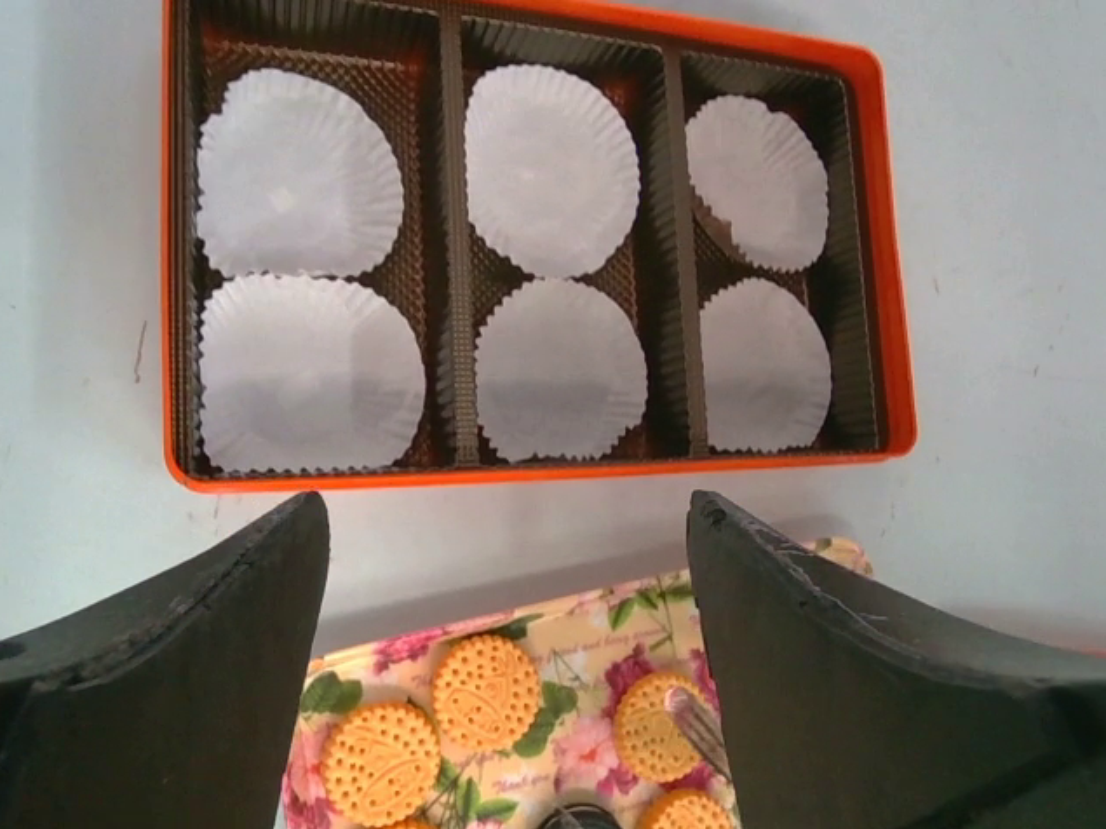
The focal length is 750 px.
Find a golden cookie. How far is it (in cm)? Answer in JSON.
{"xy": [378, 761], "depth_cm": 30.1}
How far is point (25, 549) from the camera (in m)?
0.282
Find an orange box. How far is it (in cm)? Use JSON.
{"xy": [404, 53], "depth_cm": 32.7}
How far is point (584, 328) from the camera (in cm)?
34.2
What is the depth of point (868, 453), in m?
0.339
